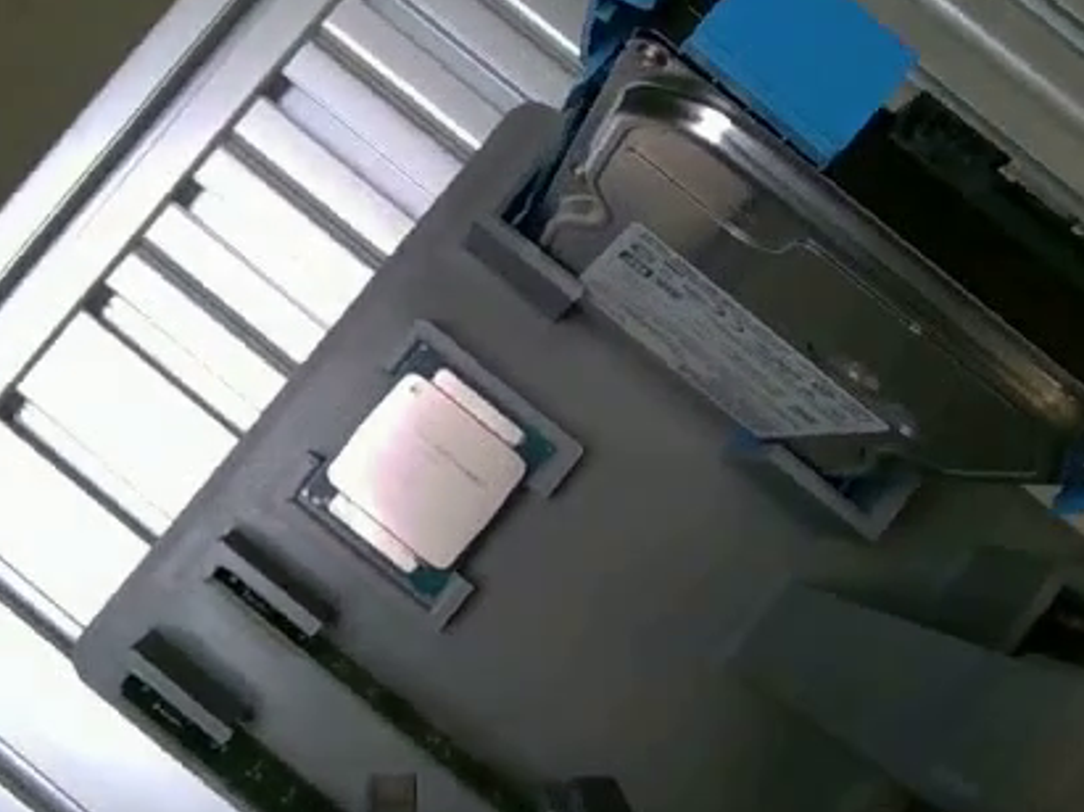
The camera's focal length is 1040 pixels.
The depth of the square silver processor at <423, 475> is 275 mm.
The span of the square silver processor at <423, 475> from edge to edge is 43 mm.
